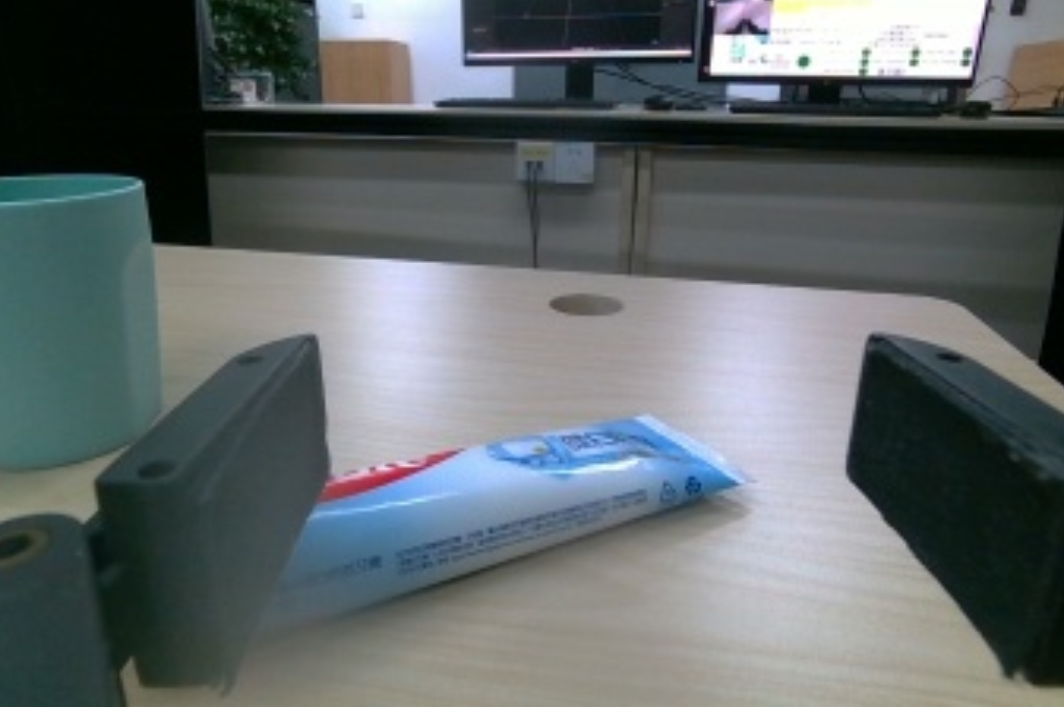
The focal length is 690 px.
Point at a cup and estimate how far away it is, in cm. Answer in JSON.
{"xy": [17, 257], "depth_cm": 22.7}
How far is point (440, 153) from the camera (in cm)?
151.5
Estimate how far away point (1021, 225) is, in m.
1.347
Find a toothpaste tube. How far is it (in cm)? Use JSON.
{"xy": [424, 519], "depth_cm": 19.0}
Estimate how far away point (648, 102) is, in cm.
150.3
